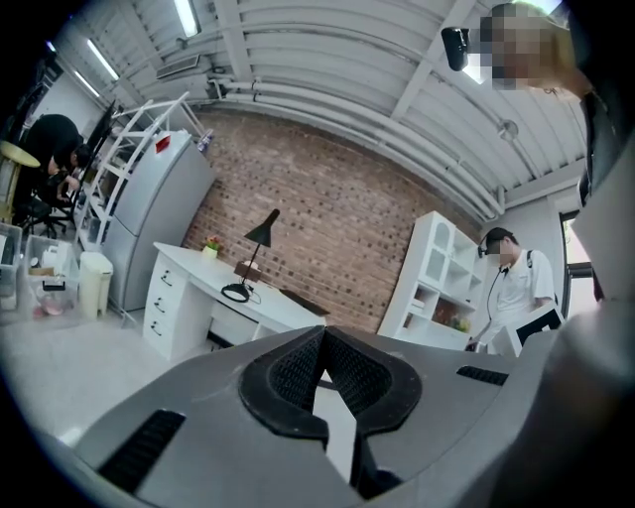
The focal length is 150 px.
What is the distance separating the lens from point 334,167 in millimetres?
1360

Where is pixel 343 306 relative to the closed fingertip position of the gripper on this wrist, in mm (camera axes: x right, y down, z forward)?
(200, 406, 1132)

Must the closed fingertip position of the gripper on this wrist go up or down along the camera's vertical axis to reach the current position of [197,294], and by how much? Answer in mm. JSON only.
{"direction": "down", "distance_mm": 214}

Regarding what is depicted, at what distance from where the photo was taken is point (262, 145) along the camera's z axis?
4.329 feet

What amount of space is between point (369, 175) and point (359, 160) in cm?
19.9

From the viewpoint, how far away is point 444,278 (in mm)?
1020

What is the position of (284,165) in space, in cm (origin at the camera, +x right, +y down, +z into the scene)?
(-34.4, -85.5, 131.8)

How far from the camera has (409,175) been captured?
4.718ft

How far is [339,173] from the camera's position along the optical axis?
135.9 cm

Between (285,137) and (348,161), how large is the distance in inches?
28.71

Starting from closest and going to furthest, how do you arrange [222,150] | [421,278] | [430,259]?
[421,278] → [430,259] → [222,150]

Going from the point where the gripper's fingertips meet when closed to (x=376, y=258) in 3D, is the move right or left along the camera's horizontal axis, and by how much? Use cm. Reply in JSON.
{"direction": "right", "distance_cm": 50.6}

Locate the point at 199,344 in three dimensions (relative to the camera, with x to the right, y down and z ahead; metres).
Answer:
(-0.980, 0.755, 0.918)

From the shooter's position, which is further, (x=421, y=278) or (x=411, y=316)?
(x=411, y=316)

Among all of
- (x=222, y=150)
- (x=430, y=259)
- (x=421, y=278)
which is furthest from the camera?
(x=222, y=150)

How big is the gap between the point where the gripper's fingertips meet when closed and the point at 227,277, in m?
0.963

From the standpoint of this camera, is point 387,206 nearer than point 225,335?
No

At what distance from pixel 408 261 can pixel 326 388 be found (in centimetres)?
136.9

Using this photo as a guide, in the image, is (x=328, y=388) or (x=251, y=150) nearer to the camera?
(x=328, y=388)

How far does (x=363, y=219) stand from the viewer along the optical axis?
133.1 cm

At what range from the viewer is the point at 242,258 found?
47.53 inches

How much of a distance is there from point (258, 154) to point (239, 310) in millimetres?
1461

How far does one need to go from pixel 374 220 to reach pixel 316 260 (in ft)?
2.164

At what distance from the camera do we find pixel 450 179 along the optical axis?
119.4 cm

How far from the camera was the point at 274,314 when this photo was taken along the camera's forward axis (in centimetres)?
67.8

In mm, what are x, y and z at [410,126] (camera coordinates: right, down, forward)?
(990, -1385, 1197)

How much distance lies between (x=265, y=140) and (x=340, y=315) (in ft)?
6.236
